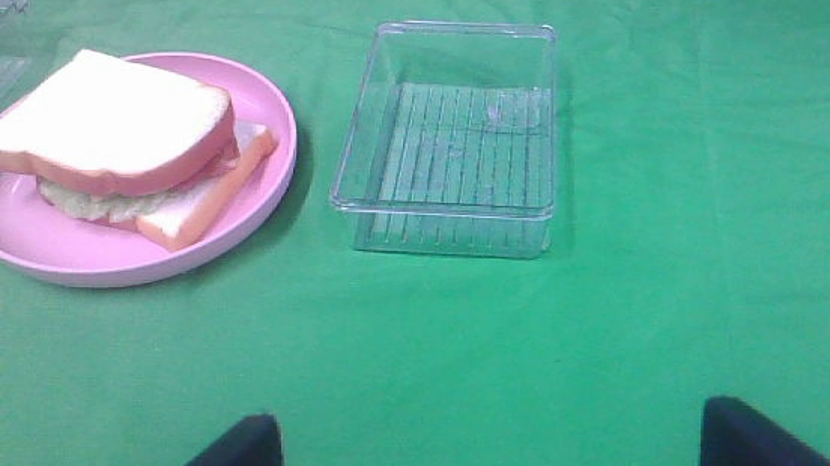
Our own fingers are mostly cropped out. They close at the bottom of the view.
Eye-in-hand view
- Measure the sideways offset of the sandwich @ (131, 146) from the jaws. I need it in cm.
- I'd say 20.4 cm to the left.
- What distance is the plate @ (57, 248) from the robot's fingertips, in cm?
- Something like 42.9 cm.
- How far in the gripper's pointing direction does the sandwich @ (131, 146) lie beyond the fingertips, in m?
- 0.355 m ahead.
